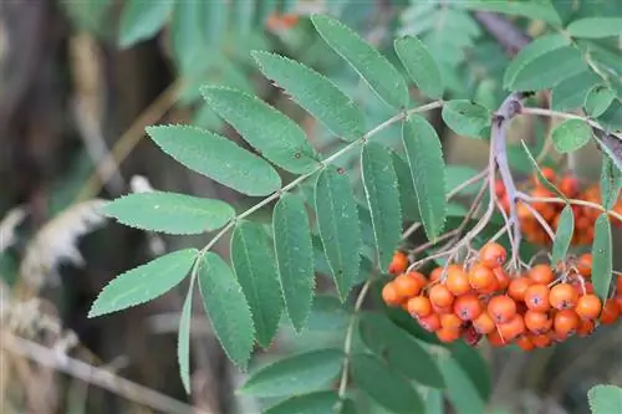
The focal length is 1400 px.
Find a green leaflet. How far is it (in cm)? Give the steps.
Pixel: (294, 257)
Edges: (289, 194), (300, 330)
Span in pixels = sqrt((300 - 289)^2 + (330 - 194)^2) = 136 px
Real span: about 4.4 cm
Distance from the camera = focal length * real span / span in pixels = 1400 * 4.4 / 136 = 45.3 cm
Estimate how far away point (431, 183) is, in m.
0.457
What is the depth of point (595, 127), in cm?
45.8
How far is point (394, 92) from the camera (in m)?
0.478
